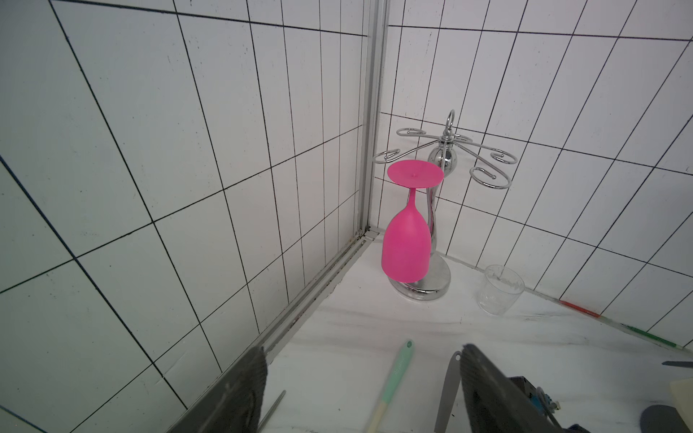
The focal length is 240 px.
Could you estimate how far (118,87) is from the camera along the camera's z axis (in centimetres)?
21.1

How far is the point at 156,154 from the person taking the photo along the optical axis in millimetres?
252

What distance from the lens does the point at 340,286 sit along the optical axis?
1.699ft

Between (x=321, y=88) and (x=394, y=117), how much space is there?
0.22 metres

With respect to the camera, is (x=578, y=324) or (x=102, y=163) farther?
(x=578, y=324)

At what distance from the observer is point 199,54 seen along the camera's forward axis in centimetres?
25.7

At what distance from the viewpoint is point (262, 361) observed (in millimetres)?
94

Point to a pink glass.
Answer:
(406, 240)

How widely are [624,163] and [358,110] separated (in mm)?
505

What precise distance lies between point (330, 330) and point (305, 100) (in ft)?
1.25

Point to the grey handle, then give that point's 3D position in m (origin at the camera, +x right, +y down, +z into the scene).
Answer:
[447, 393], at (0.135, 0.251, 0.370)

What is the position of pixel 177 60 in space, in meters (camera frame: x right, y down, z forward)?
(-0.181, -0.147, 0.242)

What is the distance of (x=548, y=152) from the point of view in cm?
46.8

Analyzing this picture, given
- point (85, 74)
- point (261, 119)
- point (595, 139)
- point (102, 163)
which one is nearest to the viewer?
point (85, 74)

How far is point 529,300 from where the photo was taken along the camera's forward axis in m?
0.52

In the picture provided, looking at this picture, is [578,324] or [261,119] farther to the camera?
[578,324]

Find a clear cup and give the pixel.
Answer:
(500, 288)

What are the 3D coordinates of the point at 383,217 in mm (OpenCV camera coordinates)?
(76, 0, 742)

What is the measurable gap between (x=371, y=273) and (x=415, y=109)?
36.8 centimetres

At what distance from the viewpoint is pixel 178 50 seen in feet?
0.79
